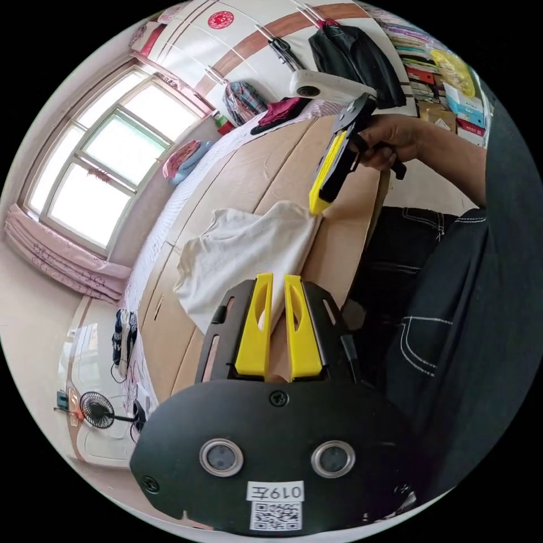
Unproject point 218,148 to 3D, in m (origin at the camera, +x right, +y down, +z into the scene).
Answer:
(-0.618, -1.409, 1.385)

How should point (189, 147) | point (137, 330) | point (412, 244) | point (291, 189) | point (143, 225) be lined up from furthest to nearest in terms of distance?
point (143, 225)
point (189, 147)
point (137, 330)
point (291, 189)
point (412, 244)

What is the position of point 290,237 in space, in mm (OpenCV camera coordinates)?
(30, -67, 278)

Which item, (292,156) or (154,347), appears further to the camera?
(154,347)

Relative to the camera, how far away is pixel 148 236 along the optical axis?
6.027 ft

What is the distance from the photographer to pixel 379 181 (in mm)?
243

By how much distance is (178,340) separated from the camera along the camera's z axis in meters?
0.411

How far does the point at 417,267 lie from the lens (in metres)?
0.200

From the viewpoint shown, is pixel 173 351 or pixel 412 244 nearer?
pixel 412 244

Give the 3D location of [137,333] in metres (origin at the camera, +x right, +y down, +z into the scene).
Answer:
(-0.895, 0.381, 0.782)

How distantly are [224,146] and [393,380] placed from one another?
1893 millimetres

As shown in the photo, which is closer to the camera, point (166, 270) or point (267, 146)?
point (267, 146)

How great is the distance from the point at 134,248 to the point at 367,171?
111.48 inches

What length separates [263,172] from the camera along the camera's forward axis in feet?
1.575

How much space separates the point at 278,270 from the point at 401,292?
0.220 m

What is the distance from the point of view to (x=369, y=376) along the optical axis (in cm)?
21.3

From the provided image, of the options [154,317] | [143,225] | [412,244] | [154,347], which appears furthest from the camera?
[143,225]

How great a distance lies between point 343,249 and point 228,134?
7.174 ft

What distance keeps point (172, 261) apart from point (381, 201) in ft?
2.655

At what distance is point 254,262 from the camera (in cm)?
31.1

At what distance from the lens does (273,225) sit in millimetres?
296

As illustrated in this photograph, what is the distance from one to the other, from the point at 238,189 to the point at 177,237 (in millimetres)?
458

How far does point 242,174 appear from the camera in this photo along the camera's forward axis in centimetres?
57.5
